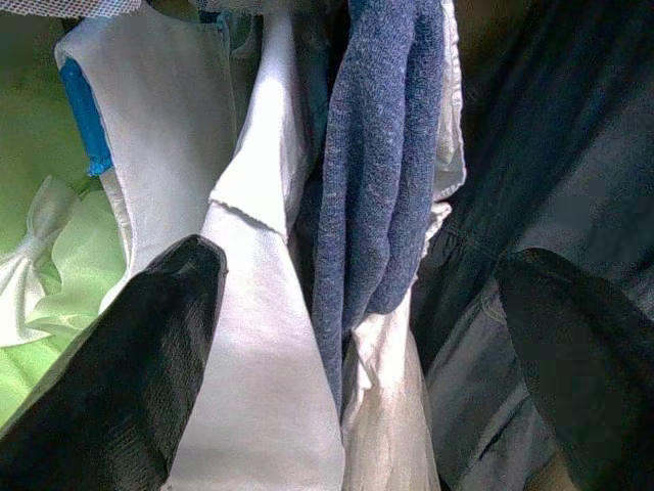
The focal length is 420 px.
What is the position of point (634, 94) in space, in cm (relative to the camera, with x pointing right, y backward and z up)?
(19.4, -26.2, 9.3)

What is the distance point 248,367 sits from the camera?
0.14m

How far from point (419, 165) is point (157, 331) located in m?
0.10

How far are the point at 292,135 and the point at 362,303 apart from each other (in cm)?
7.4

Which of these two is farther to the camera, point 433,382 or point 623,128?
point 433,382

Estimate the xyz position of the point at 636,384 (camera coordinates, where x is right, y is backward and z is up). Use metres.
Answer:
(0.045, -0.060, -0.021)

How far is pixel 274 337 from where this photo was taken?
0.438 feet

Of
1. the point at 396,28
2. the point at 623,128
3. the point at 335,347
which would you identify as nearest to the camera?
the point at 396,28

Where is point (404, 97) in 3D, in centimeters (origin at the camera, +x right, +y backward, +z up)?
(2.3, -12.3, 4.3)

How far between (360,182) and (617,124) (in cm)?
23.0

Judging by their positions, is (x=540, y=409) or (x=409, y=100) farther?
(x=409, y=100)

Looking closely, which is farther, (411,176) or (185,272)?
(411,176)

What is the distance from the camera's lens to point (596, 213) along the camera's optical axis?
28.5cm

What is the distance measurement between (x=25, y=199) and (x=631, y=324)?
362 mm

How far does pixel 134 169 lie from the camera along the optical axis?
0.19 meters

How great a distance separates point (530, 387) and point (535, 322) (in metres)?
0.01

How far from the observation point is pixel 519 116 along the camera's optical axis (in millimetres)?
336

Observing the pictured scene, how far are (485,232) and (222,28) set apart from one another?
0.27 metres

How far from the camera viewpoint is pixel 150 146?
202mm

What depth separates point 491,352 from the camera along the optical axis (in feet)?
1.21

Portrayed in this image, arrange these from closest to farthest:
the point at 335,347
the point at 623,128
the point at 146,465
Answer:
the point at 146,465 < the point at 335,347 < the point at 623,128

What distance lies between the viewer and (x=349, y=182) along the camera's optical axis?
13.9 centimetres

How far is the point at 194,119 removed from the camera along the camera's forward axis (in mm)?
234
